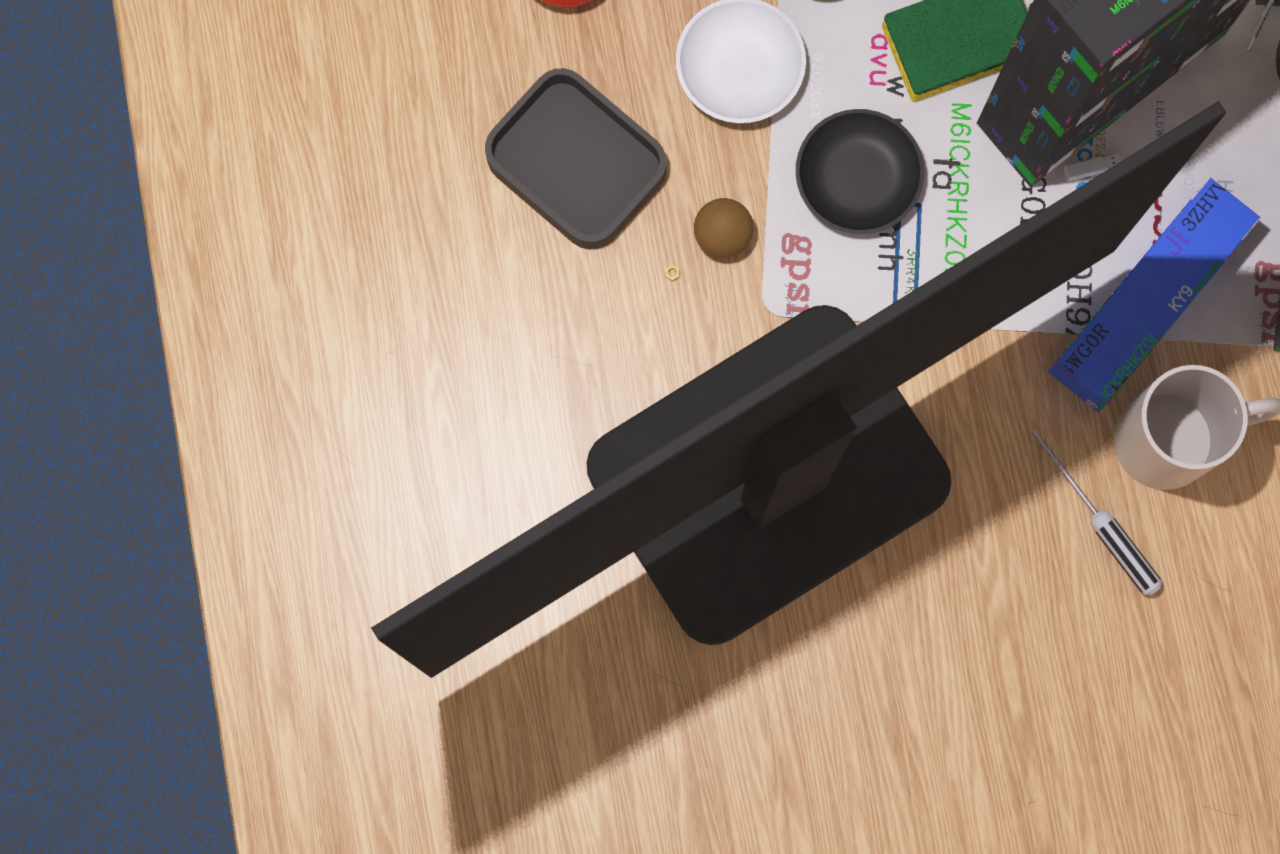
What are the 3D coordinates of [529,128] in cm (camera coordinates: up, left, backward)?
(21.6, 8.0, -182.1)

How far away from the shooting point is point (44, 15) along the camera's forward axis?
8.560 feet

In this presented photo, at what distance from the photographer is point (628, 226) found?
181.3 cm

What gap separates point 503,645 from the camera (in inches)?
69.49

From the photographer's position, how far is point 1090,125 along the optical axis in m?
1.740

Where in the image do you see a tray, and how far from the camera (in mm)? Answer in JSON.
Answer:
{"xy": [576, 158], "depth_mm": 1818}

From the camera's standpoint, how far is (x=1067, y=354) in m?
1.754

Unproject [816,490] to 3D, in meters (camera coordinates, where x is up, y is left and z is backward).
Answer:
(-0.044, -0.122, -1.744)

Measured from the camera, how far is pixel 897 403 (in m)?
1.779

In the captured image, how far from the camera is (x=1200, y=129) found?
1390 millimetres

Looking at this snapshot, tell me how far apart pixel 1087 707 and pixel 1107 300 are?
0.934 feet

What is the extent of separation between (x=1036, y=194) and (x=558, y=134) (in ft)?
1.140

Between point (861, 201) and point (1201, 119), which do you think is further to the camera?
point (861, 201)

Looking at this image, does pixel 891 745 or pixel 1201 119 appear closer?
pixel 1201 119

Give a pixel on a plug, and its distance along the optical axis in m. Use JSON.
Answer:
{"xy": [1090, 167], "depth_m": 1.804}

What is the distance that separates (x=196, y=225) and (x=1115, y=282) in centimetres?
66.1

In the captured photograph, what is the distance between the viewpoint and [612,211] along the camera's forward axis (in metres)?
1.811

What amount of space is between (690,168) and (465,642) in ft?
1.374
